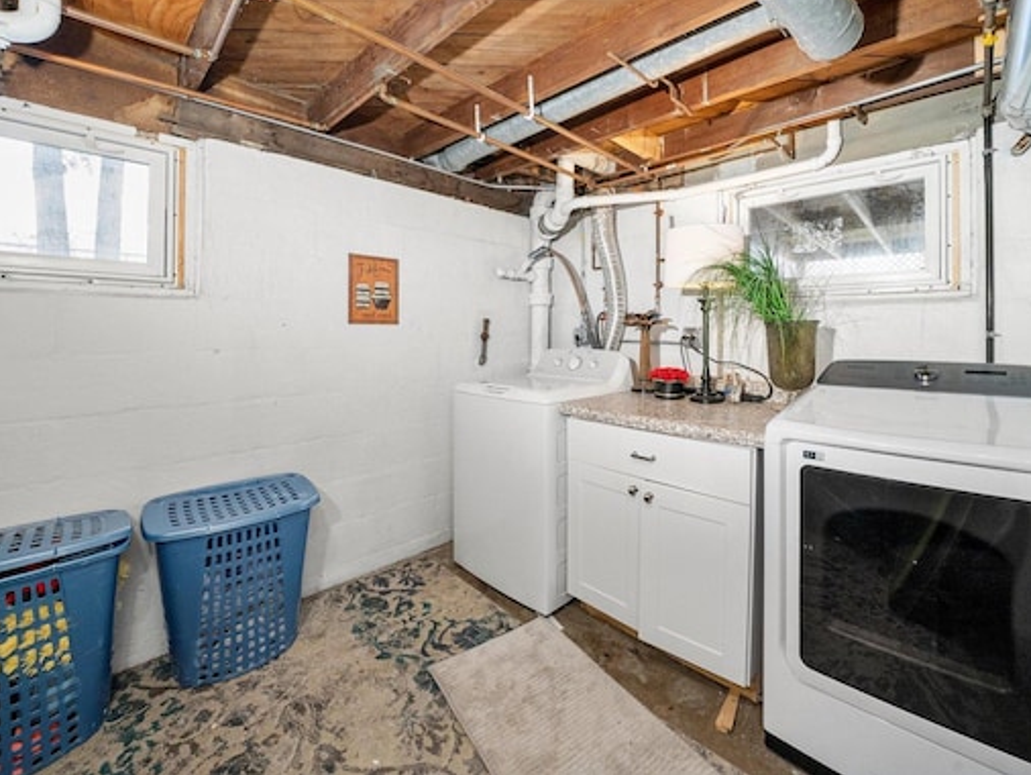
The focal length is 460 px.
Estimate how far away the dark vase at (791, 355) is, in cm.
180.8
